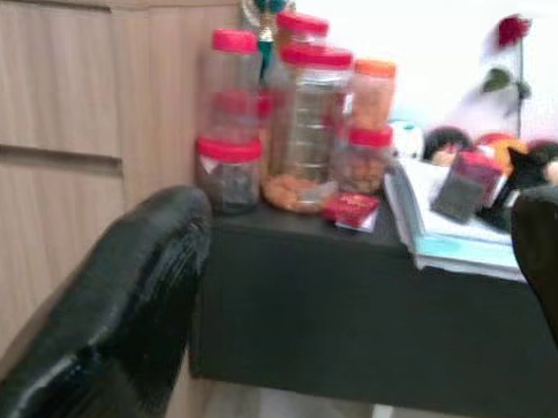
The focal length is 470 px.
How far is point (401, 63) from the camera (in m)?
0.961
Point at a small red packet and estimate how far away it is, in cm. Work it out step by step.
Pixel: (348, 209)
Endpoints: (327, 204), (370, 212)
Apparent span = sqrt((370 - 327)^2 + (212 - 204)^2) = 44 px
Actual span ≈ 6.9 cm
Depth = focal length * actual span / apparent span = 470 * 6.9 / 44 = 73.7 cm
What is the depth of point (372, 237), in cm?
71.3
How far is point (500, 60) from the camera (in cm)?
93.7
